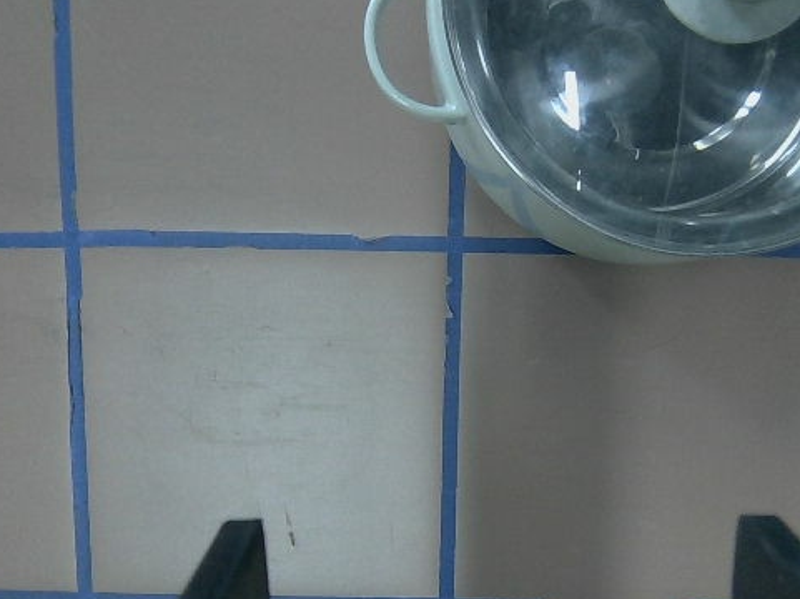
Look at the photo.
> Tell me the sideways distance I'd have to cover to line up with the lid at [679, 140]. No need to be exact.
11 cm to the right
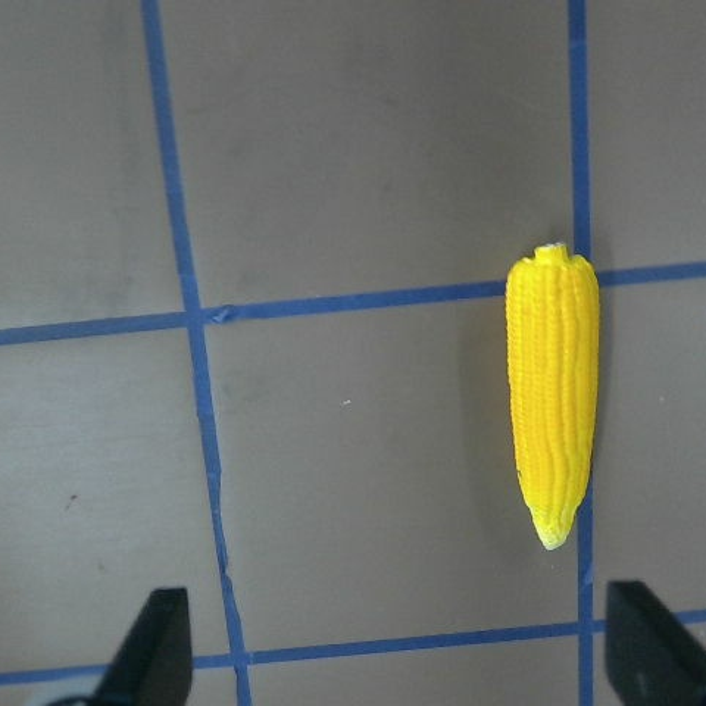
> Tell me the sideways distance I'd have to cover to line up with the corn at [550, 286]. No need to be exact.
10 cm to the right
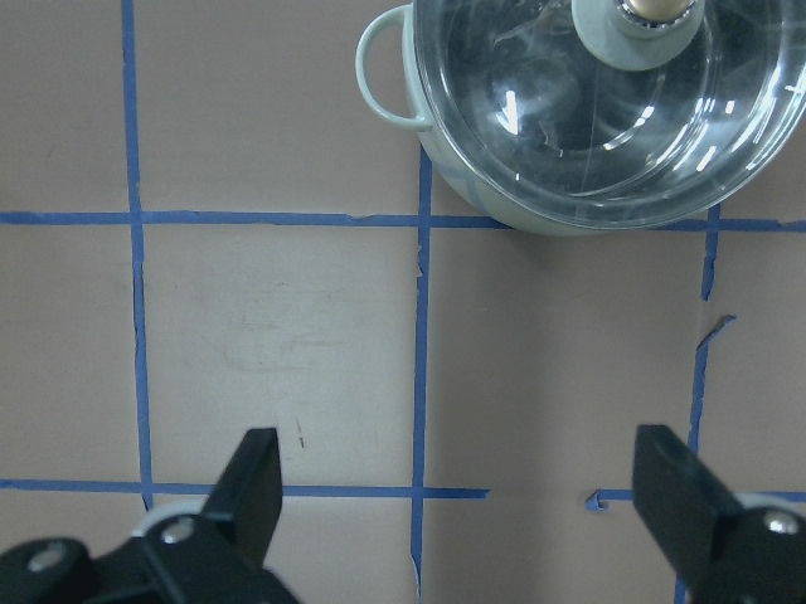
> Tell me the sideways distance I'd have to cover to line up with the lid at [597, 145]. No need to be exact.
11 cm to the right
